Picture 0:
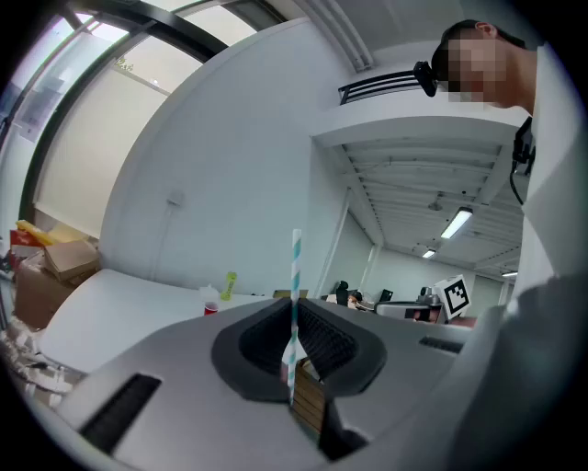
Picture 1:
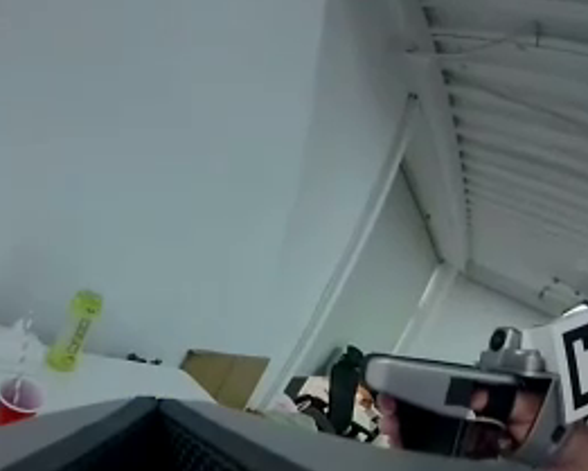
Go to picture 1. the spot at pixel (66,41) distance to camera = 52.5 cm
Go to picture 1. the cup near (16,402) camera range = 32.5 cm
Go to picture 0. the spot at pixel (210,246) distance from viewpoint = 81.7 cm
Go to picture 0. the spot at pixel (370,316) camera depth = 7.7 cm
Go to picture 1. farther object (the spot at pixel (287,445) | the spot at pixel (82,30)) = the spot at pixel (82,30)
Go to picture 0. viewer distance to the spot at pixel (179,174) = 59.7 cm
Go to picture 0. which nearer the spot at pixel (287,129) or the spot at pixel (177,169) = the spot at pixel (177,169)
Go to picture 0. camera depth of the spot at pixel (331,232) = 197.5 cm
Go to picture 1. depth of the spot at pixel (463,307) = 573.2 cm
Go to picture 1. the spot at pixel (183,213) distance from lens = 93.1 cm
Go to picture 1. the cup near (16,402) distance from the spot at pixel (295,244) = 124.8 cm
